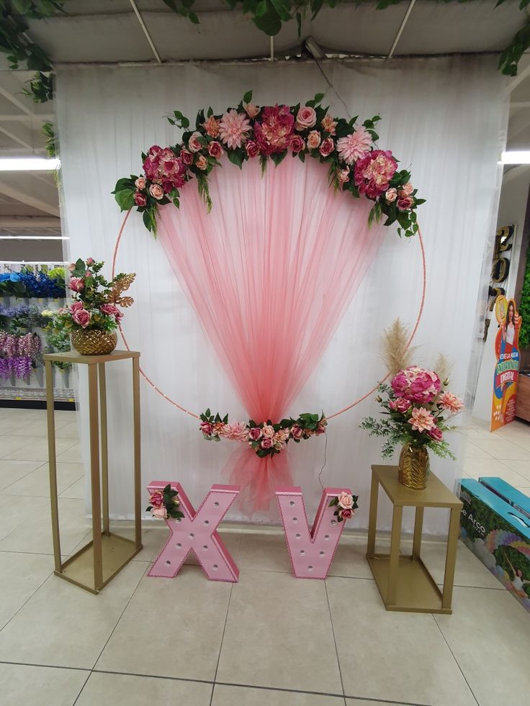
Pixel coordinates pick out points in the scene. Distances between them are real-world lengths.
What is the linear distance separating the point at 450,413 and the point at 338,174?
53.4 inches

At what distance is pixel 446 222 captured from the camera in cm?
180

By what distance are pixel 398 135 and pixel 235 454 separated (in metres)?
1.84

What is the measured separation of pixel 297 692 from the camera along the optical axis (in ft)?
4.00

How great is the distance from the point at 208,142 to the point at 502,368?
4.11m

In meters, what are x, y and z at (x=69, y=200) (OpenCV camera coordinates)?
(-1.04, -0.81, 1.89)

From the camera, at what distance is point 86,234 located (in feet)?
6.28

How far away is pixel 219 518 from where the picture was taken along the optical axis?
5.48ft

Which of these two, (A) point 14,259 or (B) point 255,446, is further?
(A) point 14,259

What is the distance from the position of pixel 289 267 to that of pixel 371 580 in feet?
5.24

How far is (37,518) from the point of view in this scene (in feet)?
7.20

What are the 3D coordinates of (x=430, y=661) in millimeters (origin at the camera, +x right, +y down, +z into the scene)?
(626, 1168, 1345)

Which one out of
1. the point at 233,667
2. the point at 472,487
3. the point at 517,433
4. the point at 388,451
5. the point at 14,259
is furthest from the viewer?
the point at 14,259

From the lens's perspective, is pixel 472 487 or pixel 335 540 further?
pixel 472 487

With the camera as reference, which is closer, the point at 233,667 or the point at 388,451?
the point at 233,667

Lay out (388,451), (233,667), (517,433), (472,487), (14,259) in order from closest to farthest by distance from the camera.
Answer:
(233,667) → (388,451) → (472,487) → (517,433) → (14,259)

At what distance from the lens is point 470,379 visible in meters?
1.91

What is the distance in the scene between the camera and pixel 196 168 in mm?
1735

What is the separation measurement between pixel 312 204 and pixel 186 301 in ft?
2.69

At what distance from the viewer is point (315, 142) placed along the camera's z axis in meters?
1.64

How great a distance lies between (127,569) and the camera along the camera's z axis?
1.76 meters

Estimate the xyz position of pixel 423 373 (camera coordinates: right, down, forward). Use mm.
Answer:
(687, 91, 1542)

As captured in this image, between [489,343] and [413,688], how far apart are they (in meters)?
3.84
